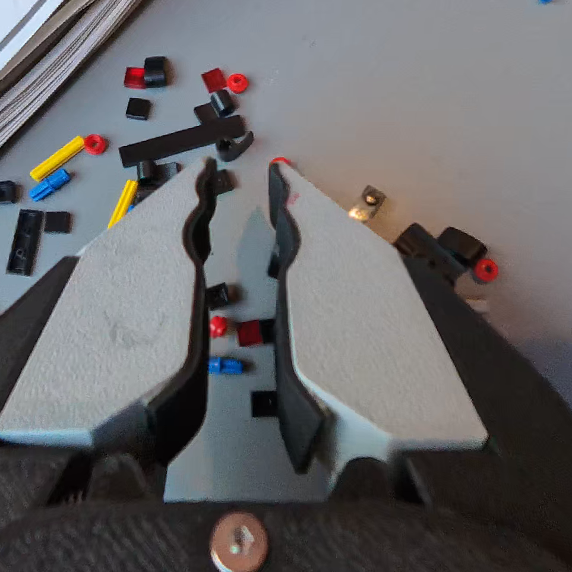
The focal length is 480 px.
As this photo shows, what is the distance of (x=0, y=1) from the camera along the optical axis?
0.467ft

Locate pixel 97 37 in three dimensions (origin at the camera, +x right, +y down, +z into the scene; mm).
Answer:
(-73, -97, 166)

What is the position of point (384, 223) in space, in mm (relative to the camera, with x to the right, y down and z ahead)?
(35, -25, 177)

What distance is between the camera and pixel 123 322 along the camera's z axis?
0.265 feet

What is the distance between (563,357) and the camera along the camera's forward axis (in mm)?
176

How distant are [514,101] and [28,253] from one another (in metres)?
0.191

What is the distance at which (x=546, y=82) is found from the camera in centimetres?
18.6

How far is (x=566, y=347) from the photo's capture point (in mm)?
177

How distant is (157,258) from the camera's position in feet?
0.303

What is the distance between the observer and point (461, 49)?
186mm

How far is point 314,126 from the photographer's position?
0.586ft

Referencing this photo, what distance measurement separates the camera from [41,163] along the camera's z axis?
165 mm

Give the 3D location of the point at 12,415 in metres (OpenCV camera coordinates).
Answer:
(-0.038, 0.017, 0.067)
